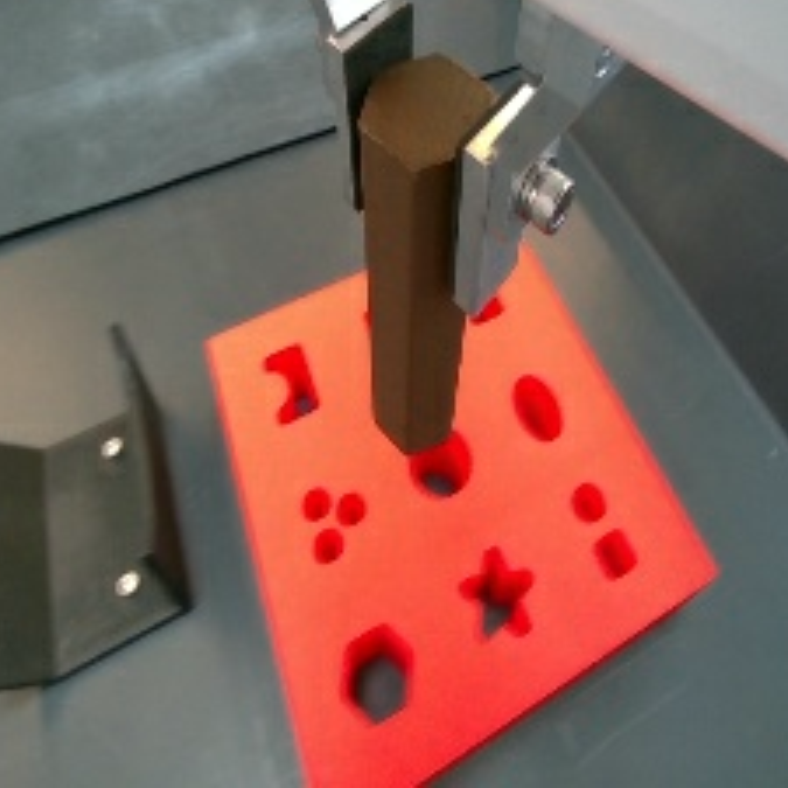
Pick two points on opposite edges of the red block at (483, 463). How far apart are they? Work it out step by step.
True size ~ 22.7 cm
Edge pixels: (264, 591), (612, 389)
Size in pixels = sqrt((612 - 264)**2 + (591 - 389)**2) = 402 px
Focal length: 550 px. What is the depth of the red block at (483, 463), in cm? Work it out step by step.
Distance = focal length * true size / size in pixels = 550 * 22.7 / 402 = 31.1 cm
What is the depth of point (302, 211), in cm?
47.9
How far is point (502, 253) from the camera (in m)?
0.130
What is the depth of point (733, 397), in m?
0.402
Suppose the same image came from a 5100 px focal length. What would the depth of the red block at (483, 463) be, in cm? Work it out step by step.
Distance = focal length * true size / size in pixels = 5100 * 22.7 / 402 = 288.0 cm
